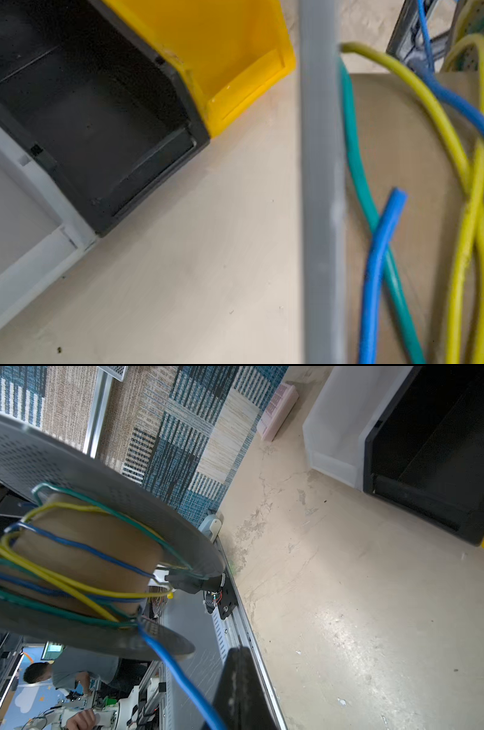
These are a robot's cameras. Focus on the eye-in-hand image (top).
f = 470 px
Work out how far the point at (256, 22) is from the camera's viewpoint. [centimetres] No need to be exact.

Depth: 48 cm.

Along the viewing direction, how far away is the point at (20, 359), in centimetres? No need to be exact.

The depth is 38 cm.

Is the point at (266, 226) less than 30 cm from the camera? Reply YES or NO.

NO.

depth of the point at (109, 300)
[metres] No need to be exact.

The depth is 0.40 m.

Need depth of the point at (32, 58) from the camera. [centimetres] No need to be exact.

Estimated at 48 cm.

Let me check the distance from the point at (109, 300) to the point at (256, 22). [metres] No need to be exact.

Around 0.28 m.

